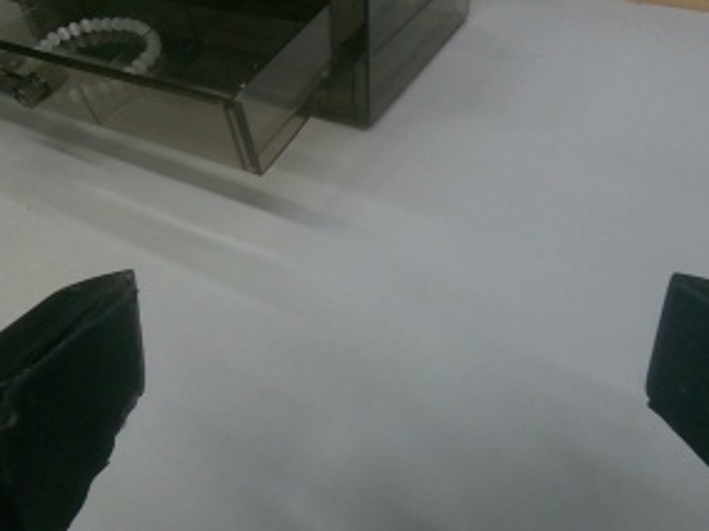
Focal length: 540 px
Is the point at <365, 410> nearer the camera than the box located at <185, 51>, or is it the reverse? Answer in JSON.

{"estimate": "point at <365, 410>"}

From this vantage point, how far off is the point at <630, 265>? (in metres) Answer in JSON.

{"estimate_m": 0.193}

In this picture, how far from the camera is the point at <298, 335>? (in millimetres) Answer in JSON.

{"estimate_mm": 177}

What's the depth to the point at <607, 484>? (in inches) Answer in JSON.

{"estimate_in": 5.6}

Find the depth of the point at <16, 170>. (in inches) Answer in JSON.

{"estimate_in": 9.6}

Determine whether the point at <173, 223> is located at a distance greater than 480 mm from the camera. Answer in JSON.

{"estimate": false}

